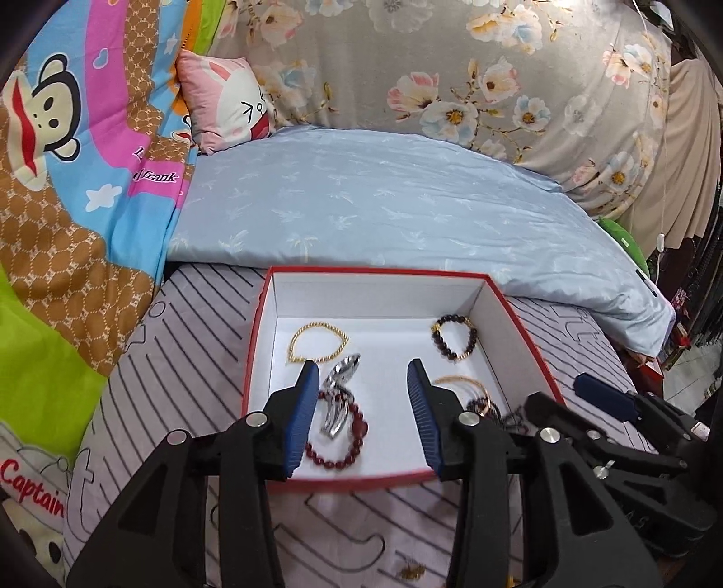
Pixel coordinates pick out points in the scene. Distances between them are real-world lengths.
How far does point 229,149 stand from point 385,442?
78.7 centimetres

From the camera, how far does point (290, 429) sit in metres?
0.075

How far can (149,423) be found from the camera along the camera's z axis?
16.3cm

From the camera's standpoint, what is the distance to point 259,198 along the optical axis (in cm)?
41.1

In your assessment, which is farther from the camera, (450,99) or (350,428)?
(450,99)

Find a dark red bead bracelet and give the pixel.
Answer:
(339, 448)

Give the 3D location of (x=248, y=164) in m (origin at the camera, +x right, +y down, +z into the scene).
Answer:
(-0.256, -0.293, 0.545)

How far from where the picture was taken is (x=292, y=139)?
2.507ft

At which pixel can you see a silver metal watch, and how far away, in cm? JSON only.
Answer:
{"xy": [339, 394], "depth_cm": 21.2}

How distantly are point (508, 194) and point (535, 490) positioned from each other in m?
0.825

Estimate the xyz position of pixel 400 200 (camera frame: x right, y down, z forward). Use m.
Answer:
(0.069, -0.168, 0.478)

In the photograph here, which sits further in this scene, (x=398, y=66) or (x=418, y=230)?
(x=398, y=66)

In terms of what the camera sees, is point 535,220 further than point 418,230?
Yes

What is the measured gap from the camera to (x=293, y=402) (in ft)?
0.290

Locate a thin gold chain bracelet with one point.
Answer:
(316,344)

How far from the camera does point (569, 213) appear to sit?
74.6cm

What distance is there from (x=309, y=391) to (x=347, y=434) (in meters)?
0.118

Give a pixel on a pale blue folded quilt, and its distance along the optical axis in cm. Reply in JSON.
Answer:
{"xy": [384, 204], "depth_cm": 45.3}

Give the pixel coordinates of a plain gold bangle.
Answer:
(470,389)

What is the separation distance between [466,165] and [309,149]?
511 mm

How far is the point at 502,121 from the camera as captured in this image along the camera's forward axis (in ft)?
2.686

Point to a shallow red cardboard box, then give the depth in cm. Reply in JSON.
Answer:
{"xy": [512, 320], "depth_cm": 23.8}

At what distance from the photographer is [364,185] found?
1.674ft
